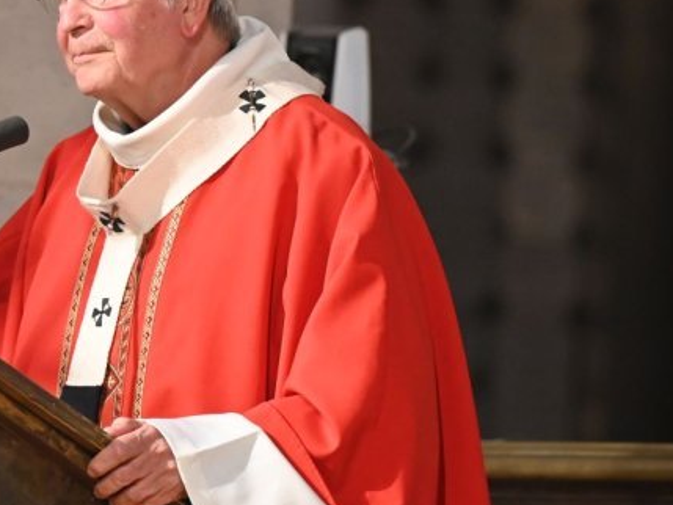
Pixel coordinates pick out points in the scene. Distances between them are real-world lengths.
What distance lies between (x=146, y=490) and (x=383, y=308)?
0.80 m

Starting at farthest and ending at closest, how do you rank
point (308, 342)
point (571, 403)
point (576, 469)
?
point (571, 403), point (576, 469), point (308, 342)

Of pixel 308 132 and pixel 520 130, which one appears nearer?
pixel 308 132

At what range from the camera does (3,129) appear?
310 inches

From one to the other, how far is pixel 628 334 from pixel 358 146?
5752 mm

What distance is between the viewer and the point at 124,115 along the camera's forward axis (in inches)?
357

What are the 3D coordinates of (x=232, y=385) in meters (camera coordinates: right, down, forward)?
(-0.15, 0.19, 8.54)

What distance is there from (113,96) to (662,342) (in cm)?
566

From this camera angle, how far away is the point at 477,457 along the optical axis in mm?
8387

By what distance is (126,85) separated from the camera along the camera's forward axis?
885cm

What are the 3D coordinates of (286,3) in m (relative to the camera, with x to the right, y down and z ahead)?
(-0.11, -0.53, 12.55)

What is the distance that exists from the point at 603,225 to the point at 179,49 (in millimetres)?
5764

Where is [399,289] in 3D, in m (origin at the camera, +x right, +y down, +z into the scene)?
(0.09, 0.05, 8.36)

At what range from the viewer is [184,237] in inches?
353

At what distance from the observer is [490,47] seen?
48.1ft

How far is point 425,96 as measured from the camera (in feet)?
47.8

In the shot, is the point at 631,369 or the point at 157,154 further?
the point at 631,369

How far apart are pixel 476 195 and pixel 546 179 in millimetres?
196

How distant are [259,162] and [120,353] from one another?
0.36 m

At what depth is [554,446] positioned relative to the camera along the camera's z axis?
12.1 m

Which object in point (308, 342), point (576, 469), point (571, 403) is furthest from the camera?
point (571, 403)

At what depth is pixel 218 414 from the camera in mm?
7997

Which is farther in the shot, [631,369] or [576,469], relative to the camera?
[631,369]
